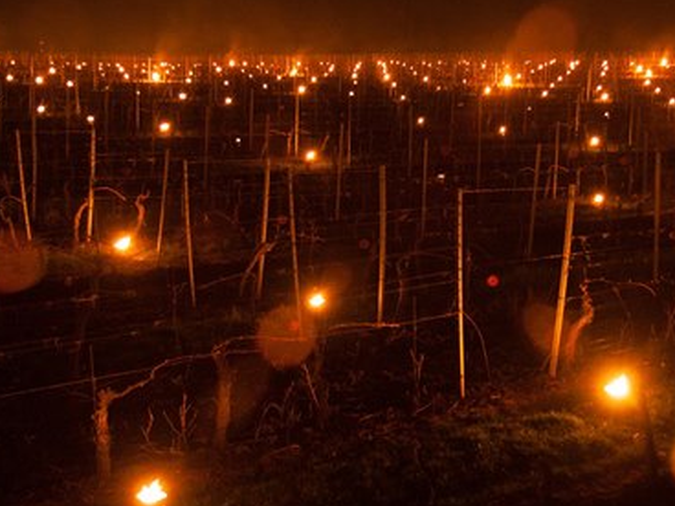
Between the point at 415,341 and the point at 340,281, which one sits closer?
the point at 415,341

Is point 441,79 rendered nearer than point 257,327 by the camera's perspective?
No

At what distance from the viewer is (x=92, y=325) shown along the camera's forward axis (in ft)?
23.4

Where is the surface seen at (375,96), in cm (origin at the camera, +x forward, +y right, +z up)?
(2452, 100, 415)

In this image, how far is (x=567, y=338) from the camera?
6.24 meters

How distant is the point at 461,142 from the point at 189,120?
611 cm

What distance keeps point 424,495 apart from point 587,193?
8.22m

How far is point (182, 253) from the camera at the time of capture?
8983 mm

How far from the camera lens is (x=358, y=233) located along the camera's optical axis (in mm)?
9782

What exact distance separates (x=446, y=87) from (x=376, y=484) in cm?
2573

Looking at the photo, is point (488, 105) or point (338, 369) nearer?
point (338, 369)

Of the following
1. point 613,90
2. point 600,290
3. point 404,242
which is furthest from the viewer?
point 613,90

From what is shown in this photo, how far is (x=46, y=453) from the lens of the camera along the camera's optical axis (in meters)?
5.14

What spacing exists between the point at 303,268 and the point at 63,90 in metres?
18.1

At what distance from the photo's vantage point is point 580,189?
12163 mm

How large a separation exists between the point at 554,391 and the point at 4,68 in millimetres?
31525

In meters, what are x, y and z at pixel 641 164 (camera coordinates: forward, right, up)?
(13.16, 4.39, 1.28)

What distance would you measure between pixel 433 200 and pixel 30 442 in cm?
687

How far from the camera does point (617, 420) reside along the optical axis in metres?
5.40

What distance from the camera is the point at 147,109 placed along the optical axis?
808 inches

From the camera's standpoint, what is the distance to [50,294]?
7.88 meters

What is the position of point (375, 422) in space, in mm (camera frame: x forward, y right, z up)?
(5476, 222, -992)

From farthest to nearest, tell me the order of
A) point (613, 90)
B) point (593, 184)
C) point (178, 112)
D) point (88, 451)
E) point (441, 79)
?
1. point (441, 79)
2. point (613, 90)
3. point (178, 112)
4. point (593, 184)
5. point (88, 451)
